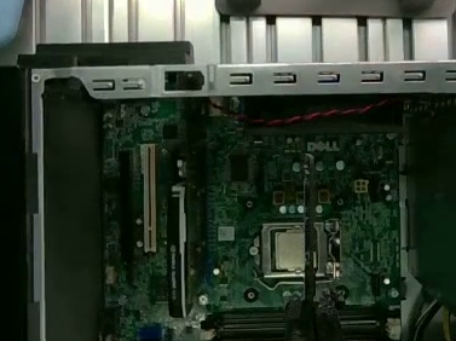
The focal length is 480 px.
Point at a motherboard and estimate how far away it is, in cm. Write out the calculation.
Location: (203, 211)
Edges: (105, 244), (400, 244)
Apparent size = 400 - 105 = 295 px
Actual size ≈ 24.3 cm
Depth = focal length · actual size / apparent size = 480 · 24.3 / 295 = 39.5 cm
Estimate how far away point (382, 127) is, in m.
0.403
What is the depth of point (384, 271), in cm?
39.9
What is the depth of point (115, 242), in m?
0.391
